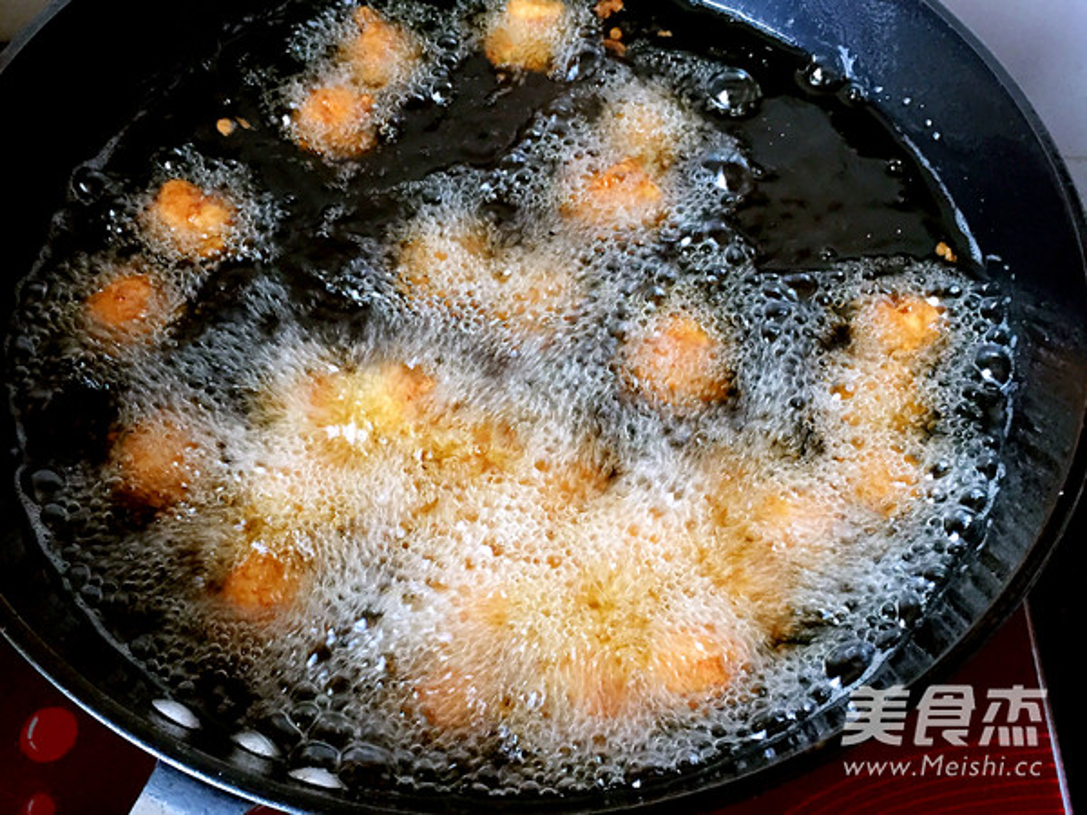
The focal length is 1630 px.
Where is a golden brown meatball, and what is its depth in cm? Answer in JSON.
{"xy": [674, 363], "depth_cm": 44.9}
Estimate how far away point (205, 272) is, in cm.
46.1
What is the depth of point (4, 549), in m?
0.416
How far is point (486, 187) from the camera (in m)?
0.478
